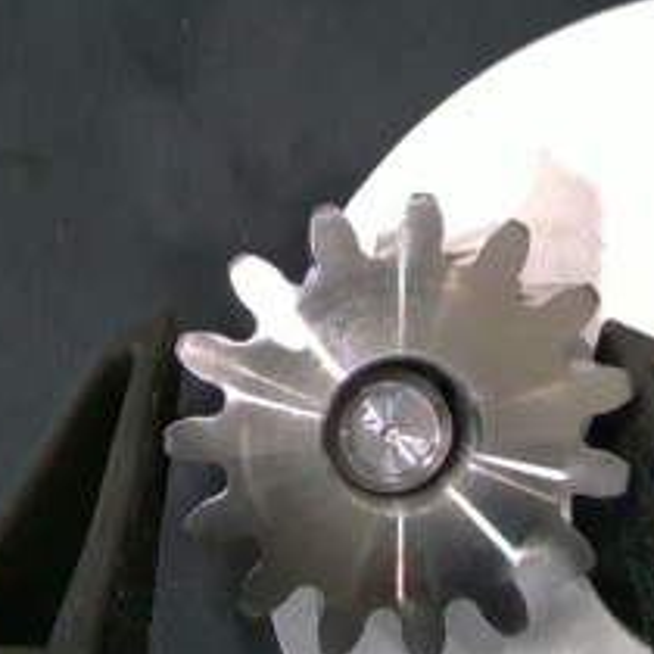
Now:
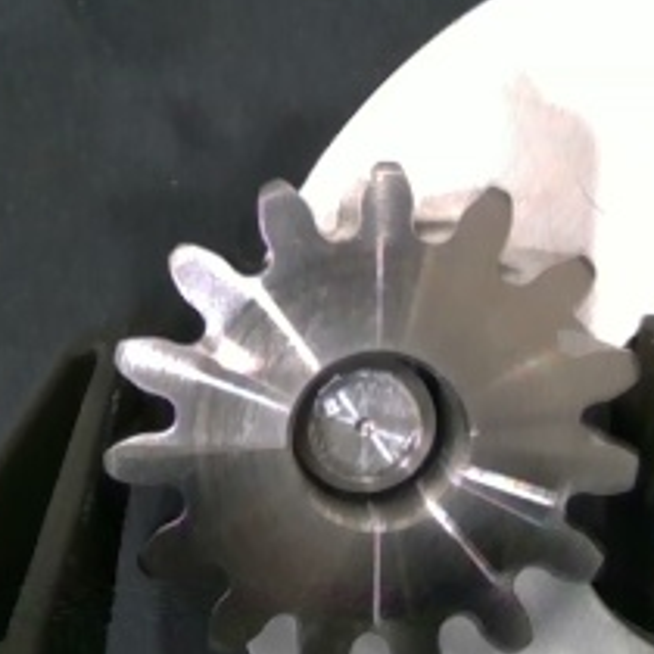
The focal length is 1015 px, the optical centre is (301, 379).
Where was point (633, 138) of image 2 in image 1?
out of view
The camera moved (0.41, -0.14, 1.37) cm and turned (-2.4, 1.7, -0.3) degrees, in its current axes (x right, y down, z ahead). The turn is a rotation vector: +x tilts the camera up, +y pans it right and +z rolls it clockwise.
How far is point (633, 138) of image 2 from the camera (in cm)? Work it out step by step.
Match in image 1: out of view, so can't triangulate
Depth ≈ 11.9 cm
